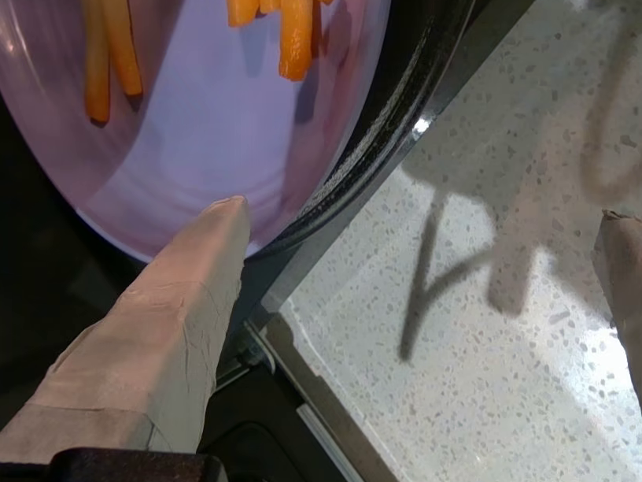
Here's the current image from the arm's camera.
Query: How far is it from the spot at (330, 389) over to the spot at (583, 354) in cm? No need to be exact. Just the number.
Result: 14
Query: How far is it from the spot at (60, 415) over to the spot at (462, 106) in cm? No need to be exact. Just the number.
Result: 16
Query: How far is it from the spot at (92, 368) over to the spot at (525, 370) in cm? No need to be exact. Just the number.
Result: 17
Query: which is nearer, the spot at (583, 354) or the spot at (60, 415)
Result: spot at (60, 415)
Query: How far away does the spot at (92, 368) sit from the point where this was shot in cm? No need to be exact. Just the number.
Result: 8
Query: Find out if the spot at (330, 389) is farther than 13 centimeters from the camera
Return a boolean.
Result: true
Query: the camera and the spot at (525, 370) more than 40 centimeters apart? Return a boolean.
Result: false
